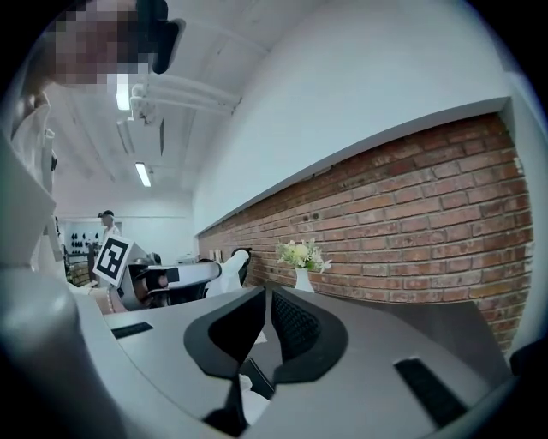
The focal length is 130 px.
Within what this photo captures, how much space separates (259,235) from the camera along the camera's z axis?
1.141m

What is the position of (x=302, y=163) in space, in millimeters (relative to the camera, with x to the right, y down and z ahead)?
(149, -300, 622)

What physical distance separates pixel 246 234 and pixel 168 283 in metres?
1.207

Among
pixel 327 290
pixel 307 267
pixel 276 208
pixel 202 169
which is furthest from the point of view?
pixel 202 169

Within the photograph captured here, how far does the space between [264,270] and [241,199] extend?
0.668m

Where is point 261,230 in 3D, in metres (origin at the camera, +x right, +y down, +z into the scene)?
(-0.104, 0.073, 1.123)

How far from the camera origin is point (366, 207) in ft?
1.671

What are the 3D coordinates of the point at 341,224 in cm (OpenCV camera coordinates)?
(33.8, 1.1, 60.4)

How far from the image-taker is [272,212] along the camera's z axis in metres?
1.011

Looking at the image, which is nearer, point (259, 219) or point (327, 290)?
point (327, 290)

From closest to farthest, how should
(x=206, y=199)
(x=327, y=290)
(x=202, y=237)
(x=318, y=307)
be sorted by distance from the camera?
(x=318, y=307) < (x=327, y=290) < (x=206, y=199) < (x=202, y=237)

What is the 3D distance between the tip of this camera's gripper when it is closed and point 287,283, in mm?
874

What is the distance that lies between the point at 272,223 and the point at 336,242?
1.706 ft

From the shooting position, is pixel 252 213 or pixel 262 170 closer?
pixel 262 170

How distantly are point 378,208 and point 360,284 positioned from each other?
358 millimetres

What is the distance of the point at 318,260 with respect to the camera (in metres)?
0.521

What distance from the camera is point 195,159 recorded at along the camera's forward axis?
2.571m

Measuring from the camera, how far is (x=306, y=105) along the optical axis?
0.573 m

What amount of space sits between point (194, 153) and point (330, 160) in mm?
2984

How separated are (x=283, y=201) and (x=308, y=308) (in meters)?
0.872

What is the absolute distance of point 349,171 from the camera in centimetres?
55.9

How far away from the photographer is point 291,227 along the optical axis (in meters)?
0.859

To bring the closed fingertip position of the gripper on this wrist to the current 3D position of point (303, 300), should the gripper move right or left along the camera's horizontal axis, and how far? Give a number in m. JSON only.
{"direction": "right", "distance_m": 0.028}

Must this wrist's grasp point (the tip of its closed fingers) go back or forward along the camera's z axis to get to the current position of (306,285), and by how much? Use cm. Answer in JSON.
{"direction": "forward", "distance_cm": 43.8}

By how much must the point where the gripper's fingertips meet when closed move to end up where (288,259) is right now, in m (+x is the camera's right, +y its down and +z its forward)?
(0.080, 0.124, 0.491)

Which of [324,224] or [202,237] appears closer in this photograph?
[324,224]

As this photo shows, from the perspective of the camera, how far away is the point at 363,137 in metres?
0.386
